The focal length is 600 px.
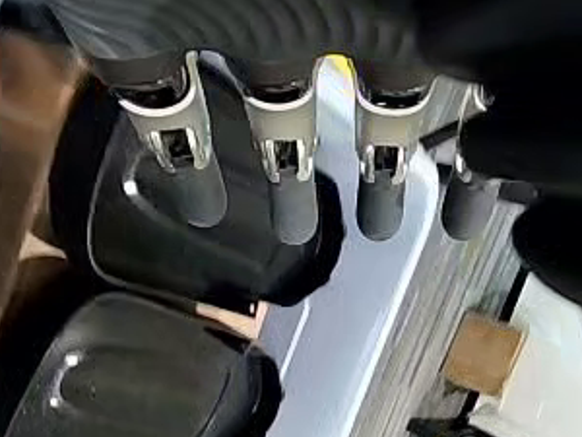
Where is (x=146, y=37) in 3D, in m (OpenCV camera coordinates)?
(-0.022, -0.026, 0.101)

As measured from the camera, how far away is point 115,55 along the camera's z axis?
0.107 metres

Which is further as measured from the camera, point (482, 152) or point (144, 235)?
point (144, 235)

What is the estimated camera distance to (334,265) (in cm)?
54.9

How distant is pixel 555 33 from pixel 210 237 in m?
0.410

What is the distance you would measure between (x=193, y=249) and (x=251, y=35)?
363mm

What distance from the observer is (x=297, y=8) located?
89 mm

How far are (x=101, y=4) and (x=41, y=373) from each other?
1.076 ft

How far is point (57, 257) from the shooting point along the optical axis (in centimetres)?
38.3

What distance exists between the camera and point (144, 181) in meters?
0.401

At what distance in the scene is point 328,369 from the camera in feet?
1.825

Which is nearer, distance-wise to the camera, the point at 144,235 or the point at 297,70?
the point at 297,70

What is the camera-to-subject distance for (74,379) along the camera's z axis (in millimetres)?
390

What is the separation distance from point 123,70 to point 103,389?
342 mm

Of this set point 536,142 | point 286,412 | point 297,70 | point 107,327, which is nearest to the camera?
point 536,142

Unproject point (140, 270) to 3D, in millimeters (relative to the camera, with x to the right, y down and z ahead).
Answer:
(-102, 36, 420)

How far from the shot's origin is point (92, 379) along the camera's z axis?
401 millimetres

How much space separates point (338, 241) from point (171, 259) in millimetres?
170

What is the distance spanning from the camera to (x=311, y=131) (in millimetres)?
154

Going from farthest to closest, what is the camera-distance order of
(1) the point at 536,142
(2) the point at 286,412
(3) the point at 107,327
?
(2) the point at 286,412 → (3) the point at 107,327 → (1) the point at 536,142

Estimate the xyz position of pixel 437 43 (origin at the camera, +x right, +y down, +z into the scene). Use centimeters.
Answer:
(1.6, -1.8, 6.8)

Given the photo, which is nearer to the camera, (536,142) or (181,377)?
(536,142)

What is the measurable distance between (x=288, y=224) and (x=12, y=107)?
0.259 metres
